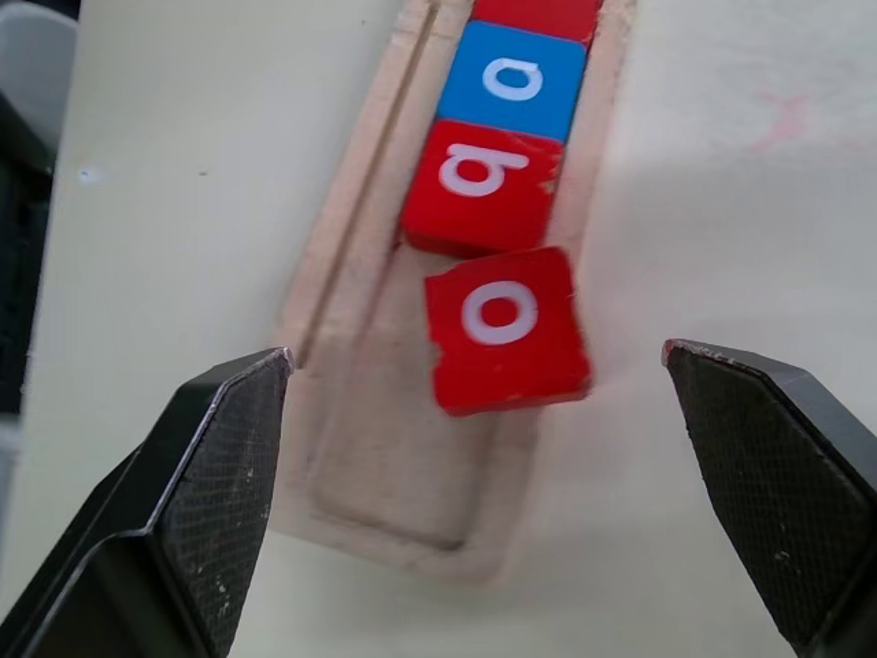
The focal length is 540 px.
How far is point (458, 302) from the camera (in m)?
0.113
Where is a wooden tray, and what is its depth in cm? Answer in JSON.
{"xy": [388, 480], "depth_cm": 11.3}
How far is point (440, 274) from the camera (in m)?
0.117
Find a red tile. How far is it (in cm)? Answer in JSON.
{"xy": [503, 328], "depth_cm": 11.0}
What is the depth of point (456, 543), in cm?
10.8
